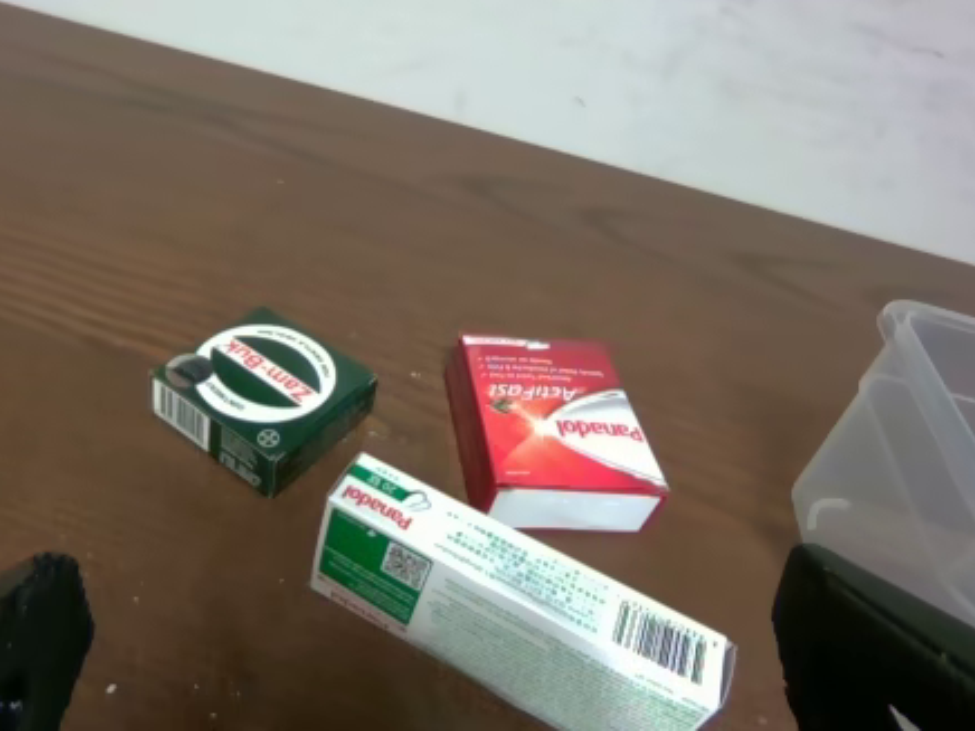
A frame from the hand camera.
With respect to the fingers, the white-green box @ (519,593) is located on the right.
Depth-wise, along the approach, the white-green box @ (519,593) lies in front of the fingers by 8.1 centimetres.
